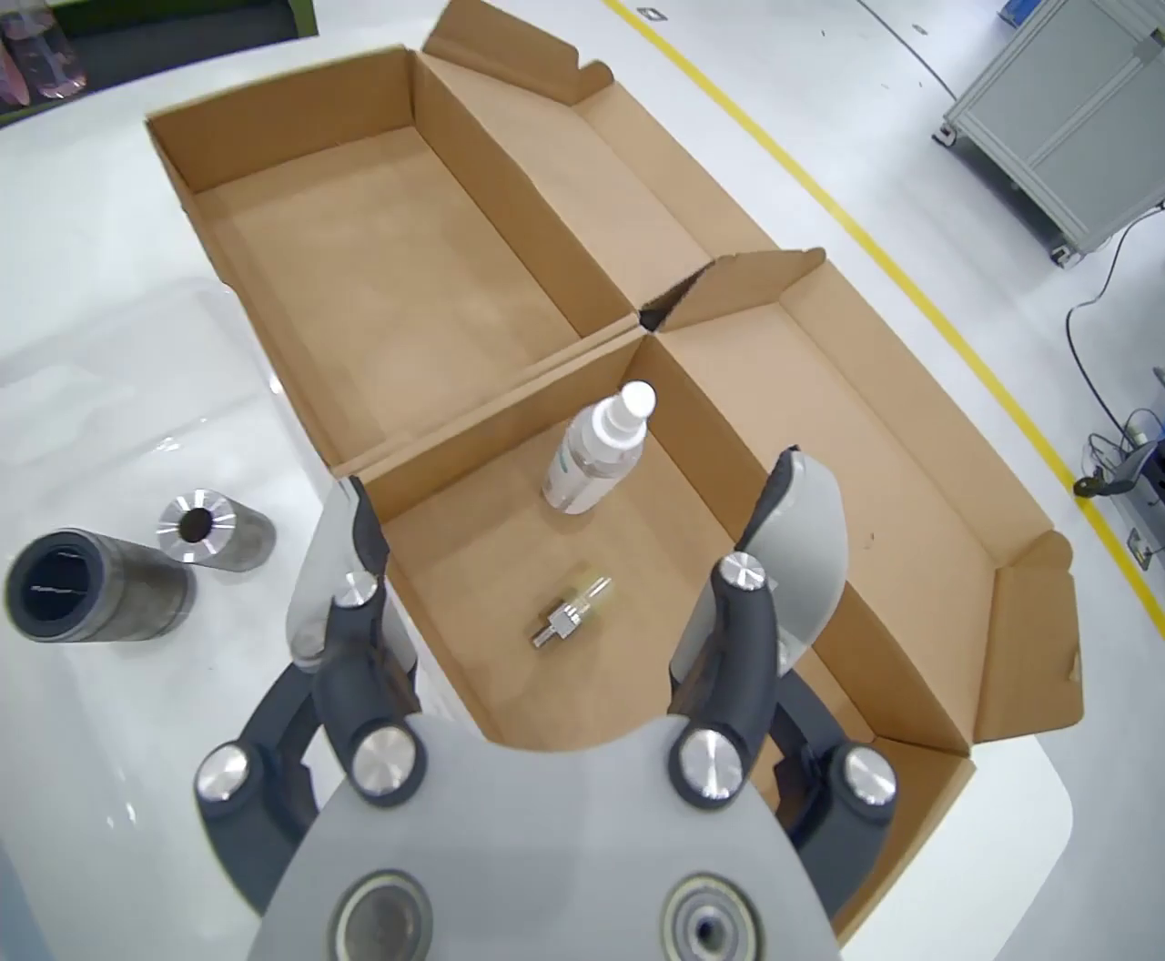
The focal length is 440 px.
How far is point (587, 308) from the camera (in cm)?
32.5
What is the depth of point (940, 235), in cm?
164.4
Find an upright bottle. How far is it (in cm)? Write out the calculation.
Location: (597, 452)
Endpoints: (566, 428), (637, 464)
Apparent span = √((637 - 566)² + (464 - 428)²) = 80 px
True span ≈ 4.1 cm
Depth = focal length · true span / apparent span = 440 · 4.1 / 80 = 22.5 cm
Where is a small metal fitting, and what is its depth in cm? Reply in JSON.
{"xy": [571, 618], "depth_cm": 26.1}
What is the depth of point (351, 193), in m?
0.360
